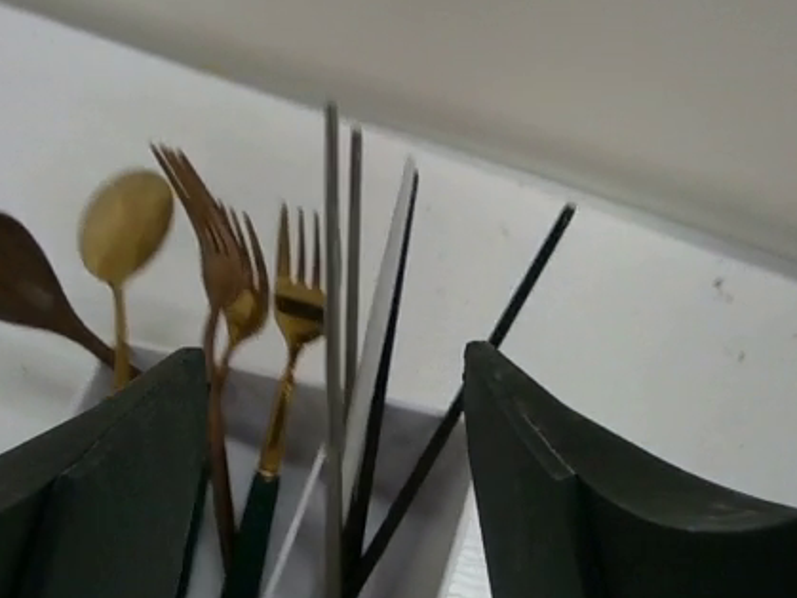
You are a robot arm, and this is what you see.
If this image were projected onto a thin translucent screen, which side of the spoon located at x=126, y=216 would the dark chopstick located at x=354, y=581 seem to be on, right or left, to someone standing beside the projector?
right
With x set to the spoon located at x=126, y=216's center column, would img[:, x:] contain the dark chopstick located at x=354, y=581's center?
yes
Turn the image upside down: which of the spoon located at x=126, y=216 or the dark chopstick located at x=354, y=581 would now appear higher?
the dark chopstick
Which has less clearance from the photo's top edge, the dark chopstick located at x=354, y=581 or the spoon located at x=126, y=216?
the spoon
